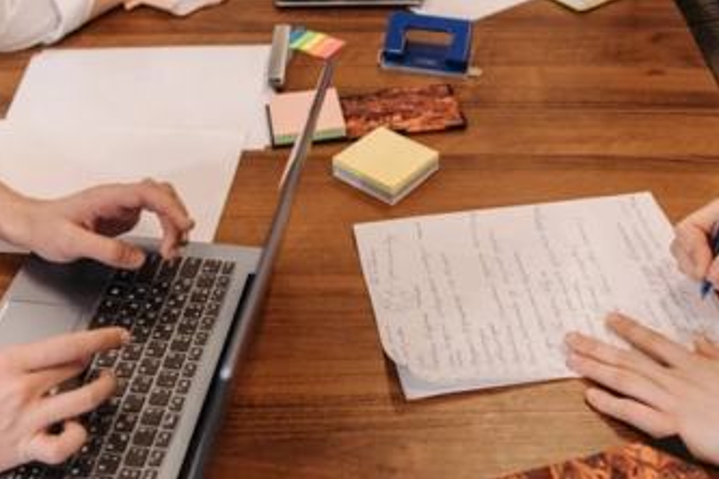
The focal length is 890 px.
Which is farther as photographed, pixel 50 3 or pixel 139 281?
pixel 50 3

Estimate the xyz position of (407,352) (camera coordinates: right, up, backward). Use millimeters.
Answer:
(37, -89, -706)

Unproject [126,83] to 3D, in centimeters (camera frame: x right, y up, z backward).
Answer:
(-27, 18, -103)

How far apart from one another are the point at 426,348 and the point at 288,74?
0.44 meters

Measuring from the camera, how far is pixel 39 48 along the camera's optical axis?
1091 millimetres

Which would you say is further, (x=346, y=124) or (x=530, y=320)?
(x=346, y=124)

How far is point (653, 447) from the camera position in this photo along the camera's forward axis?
635mm

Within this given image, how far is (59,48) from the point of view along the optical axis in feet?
3.57

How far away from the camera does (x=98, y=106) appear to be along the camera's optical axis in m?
0.99

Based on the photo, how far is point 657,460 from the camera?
62 centimetres

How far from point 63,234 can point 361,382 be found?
29cm

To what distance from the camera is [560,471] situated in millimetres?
614

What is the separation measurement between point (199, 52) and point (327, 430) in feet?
1.88

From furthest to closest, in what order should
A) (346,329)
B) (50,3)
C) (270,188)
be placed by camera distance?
(50,3), (270,188), (346,329)

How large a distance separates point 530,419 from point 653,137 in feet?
1.30

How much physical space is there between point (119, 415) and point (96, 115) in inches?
17.2

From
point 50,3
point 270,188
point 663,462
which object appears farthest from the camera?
point 50,3

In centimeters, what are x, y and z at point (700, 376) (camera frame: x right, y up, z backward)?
(25, -10, -67)

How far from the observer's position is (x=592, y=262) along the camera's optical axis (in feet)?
2.59

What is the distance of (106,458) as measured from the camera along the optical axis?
63cm

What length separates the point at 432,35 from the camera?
107cm

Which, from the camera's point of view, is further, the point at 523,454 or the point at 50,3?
the point at 50,3

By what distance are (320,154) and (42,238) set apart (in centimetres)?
29
